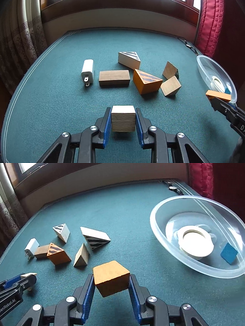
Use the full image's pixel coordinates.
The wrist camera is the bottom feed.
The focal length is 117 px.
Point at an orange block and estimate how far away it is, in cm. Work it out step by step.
Location: (111, 277)
Edge pixels: (95, 283), (129, 271)
Size in pixels = √((129 − 95)² + (283 − 271)²) = 36 px
Real size ≈ 3.3 cm
Depth = focal length × real size / size in pixels = 117 × 3.3 / 36 = 10.7 cm
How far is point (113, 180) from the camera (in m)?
0.505
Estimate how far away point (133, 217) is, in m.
0.274
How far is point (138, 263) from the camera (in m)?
0.181
